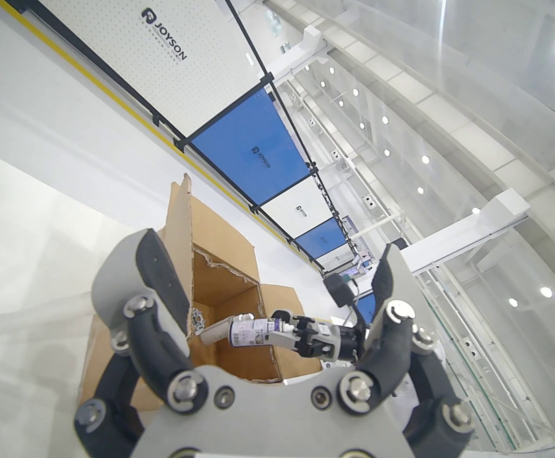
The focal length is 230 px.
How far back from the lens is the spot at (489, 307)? 591.2 cm.
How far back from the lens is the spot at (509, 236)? 508.0 cm.
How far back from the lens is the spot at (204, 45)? 180.6 cm.
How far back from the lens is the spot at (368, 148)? 771.9 cm.
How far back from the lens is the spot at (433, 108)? 550.3 cm.
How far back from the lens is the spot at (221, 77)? 203.6 cm.
